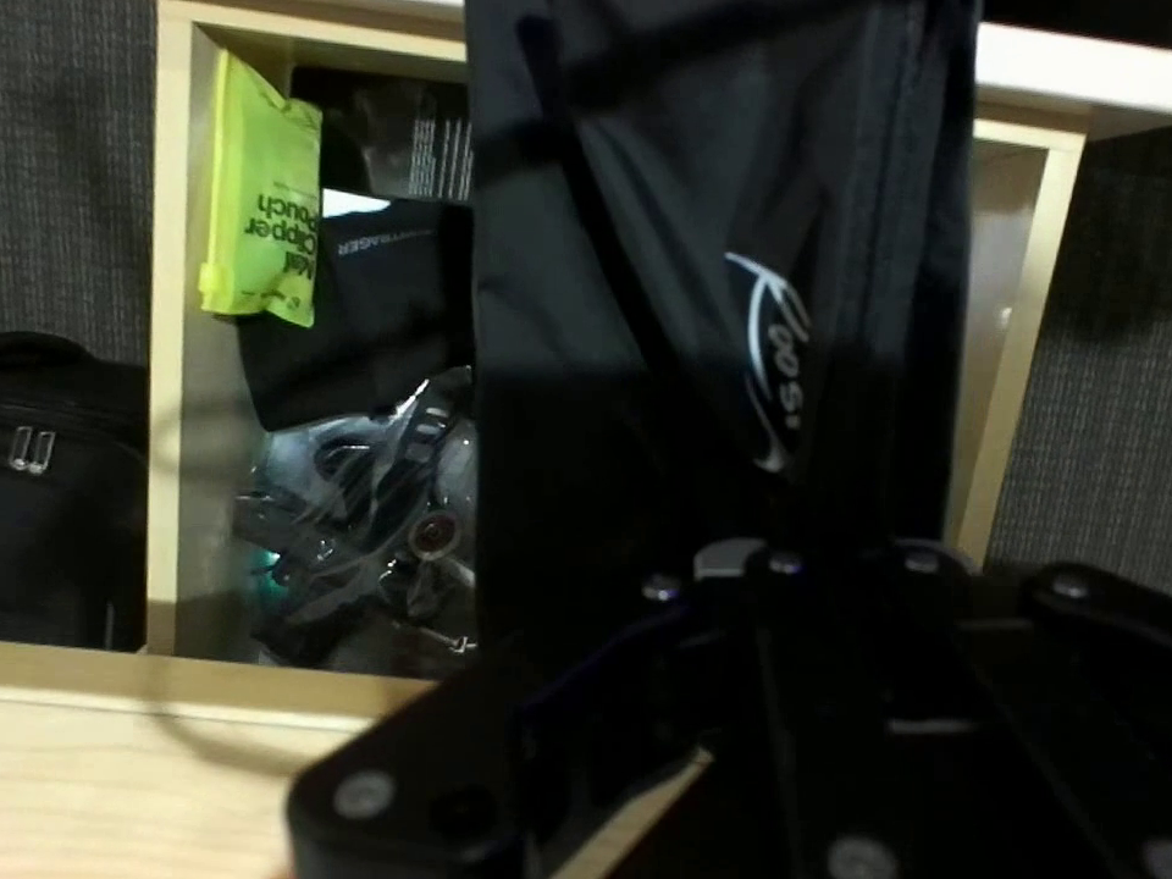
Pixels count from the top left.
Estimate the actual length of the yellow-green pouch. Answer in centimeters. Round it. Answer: about 9 cm
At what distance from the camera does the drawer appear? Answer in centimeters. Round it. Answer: about 35 cm
